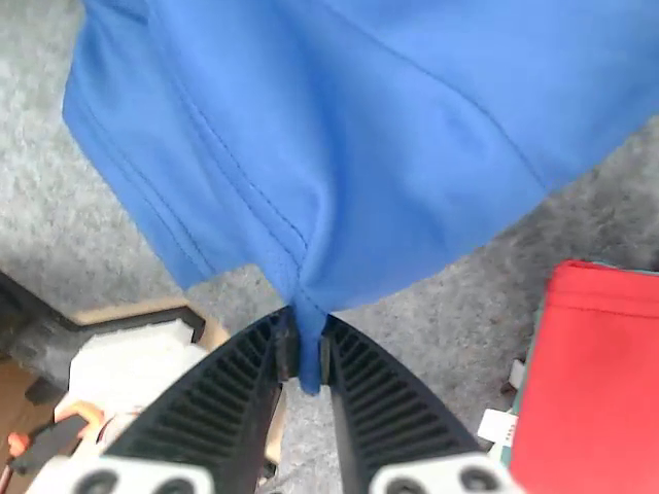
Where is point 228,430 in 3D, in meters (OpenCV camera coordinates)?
(-0.018, 0.036, 0.088)

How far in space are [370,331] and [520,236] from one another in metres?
0.084

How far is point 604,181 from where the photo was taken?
199mm

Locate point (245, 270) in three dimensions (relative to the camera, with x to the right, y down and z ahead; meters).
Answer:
(-0.037, 0.013, 0.218)

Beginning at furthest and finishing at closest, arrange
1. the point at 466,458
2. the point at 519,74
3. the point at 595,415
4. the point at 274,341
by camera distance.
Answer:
the point at 595,415 > the point at 519,74 > the point at 274,341 > the point at 466,458

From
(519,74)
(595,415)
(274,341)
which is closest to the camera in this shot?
(274,341)

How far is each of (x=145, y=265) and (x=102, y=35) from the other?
100mm

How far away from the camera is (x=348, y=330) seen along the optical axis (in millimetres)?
125

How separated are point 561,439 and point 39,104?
10.16 inches

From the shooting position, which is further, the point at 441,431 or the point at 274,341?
the point at 274,341

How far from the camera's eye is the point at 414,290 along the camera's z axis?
0.223 m

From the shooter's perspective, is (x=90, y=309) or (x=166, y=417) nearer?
(x=166, y=417)

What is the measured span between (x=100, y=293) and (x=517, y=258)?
0.199 m

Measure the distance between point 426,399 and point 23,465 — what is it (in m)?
0.226

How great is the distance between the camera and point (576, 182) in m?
0.199

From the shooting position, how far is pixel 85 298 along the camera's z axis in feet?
0.754

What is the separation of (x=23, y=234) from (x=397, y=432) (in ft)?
0.663

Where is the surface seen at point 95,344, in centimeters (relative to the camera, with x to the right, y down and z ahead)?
(-11.3, 5.0, 23.1)

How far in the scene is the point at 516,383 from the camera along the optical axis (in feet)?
0.787

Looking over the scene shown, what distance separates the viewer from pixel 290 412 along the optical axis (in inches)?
10.18

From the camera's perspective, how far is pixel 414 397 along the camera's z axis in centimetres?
9.7

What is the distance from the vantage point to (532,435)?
0.202m

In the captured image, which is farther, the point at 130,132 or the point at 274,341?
the point at 130,132
